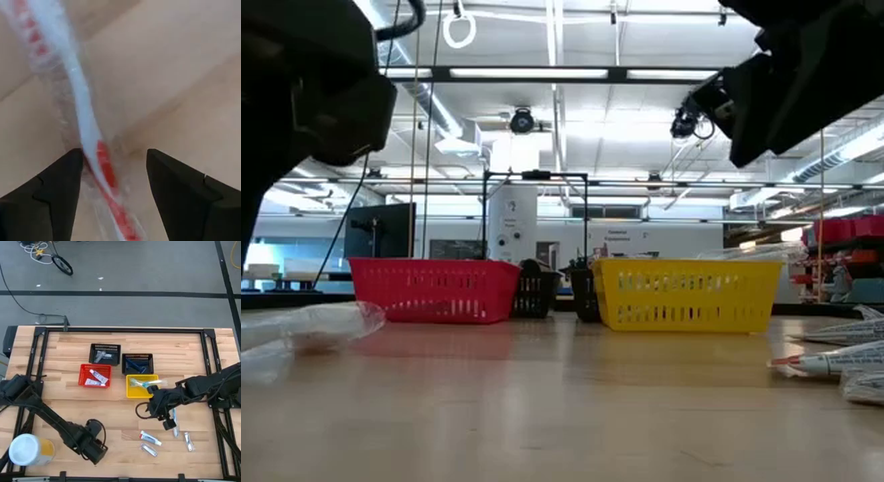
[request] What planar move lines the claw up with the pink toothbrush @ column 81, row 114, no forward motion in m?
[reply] Left by 0.017 m and up by 0.023 m.
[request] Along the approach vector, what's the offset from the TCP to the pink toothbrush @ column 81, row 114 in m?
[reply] About 0.005 m.
